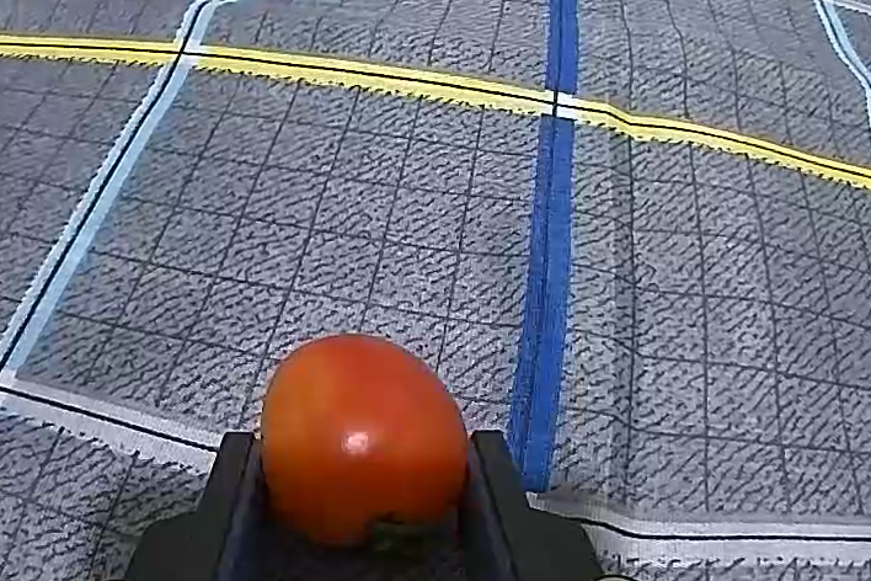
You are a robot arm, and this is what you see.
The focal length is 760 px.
gripper aperture needed for the red tomato?
Approximately 3.0 centimeters.
Can you tell me whether the blue-grey plaid cloth or the red tomato is closer to the camera?
The red tomato.
how far between the blue-grey plaid cloth at (610, 192) and the red tomato at (364, 436)
Approximately 9.7 centimeters.
